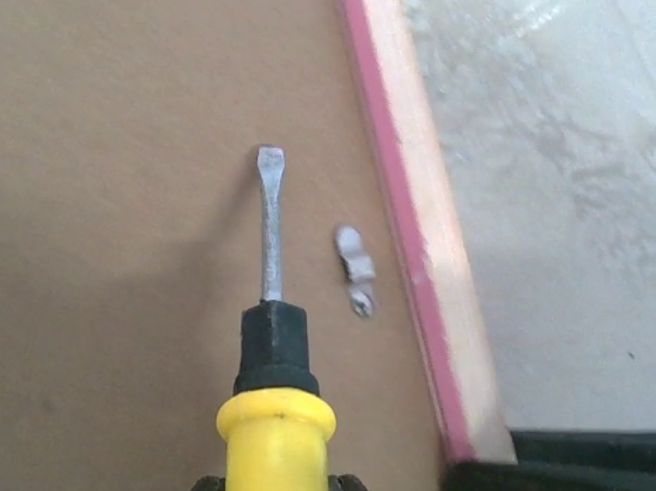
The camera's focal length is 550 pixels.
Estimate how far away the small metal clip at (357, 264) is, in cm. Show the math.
Physical size ≈ 2.6 cm
Opposite edges: (347, 226), (370, 315)
Apparent size = √((370 − 347)² + (315 − 226)²) = 92 px
Distance from the camera = focal length × physical size ÷ apparent size = 550 × 2.6 ÷ 92 = 15.5 cm
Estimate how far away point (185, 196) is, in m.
0.132
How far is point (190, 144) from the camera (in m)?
0.135
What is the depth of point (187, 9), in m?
0.141
